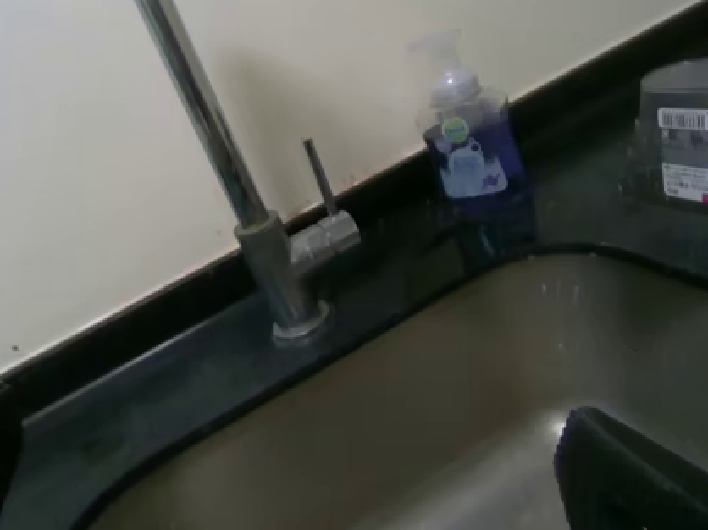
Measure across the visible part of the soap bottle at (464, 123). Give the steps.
True size ≈ 15.5 cm
Opposite edges: (442, 33), (487, 215)
Size in the image = √((487 − 442)² + (215 − 33)²) = 187 px
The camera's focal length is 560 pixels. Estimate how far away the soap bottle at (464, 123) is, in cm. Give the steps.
Distance = focal length × true size / size in the image = 560 × 15.5 / 187 = 46.4 cm
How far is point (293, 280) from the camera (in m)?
0.410
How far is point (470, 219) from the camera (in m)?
0.461
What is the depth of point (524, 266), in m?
0.397
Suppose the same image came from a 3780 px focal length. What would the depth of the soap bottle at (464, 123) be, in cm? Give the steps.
Distance = focal length × true size / size in the image = 3780 × 15.5 / 187 = 313.3 cm
